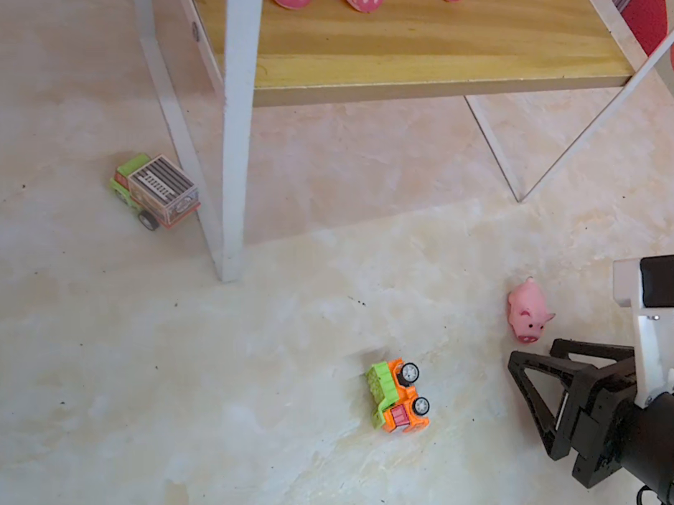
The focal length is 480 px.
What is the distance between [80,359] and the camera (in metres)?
0.320

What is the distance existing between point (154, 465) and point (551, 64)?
32.7 cm

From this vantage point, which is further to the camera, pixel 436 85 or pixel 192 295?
pixel 192 295

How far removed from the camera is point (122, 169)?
35.2cm

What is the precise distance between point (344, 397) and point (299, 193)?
155 millimetres

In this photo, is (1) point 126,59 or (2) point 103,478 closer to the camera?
(2) point 103,478

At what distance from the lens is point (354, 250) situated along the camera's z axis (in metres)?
0.391

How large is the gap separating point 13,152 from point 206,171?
0.351ft

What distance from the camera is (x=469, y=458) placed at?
1.089 feet

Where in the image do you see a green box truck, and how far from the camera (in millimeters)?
[154,199], 336 millimeters

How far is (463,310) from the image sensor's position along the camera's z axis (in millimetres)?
388

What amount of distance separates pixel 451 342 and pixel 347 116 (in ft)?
0.699

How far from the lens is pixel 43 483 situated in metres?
0.289

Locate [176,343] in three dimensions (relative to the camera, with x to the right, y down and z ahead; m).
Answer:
(-0.093, 0.053, 0.334)

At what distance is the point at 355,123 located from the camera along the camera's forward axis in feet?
1.484

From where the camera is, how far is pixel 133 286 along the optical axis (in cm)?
34.5

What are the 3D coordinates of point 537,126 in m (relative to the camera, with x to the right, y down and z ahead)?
(0.228, -0.136, 0.518)

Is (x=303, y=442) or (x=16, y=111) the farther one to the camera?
(x=16, y=111)
